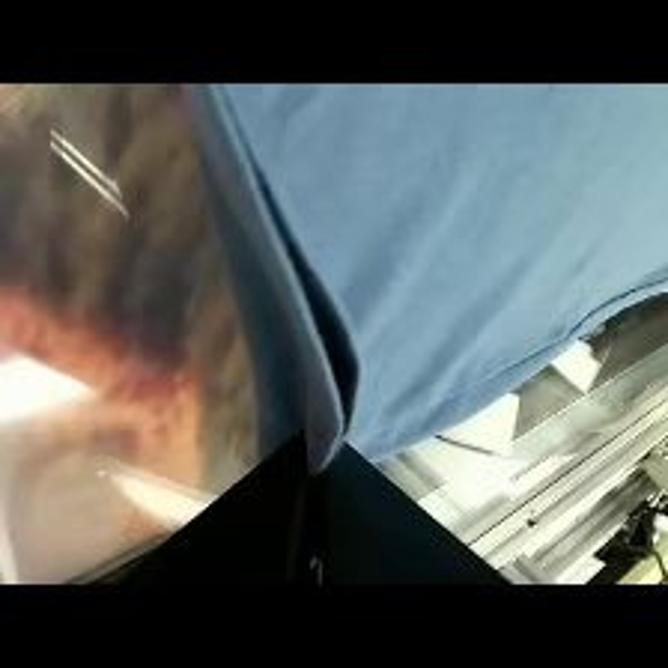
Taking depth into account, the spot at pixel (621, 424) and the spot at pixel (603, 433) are 20 millimeters apart.
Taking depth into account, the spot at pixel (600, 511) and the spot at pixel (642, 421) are 134 millimeters apart.
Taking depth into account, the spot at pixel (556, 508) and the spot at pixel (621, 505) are 184 millimeters apart.
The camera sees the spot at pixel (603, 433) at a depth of 424 millimeters.
